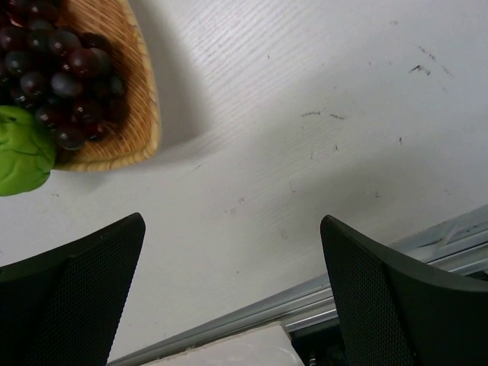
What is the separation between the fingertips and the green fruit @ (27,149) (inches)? Roughly 7.5 in.
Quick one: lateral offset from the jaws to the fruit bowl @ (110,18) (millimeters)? Left 105 mm.
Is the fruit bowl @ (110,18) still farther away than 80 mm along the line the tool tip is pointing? Yes.
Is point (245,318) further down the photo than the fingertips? Yes.
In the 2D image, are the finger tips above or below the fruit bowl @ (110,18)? Below.
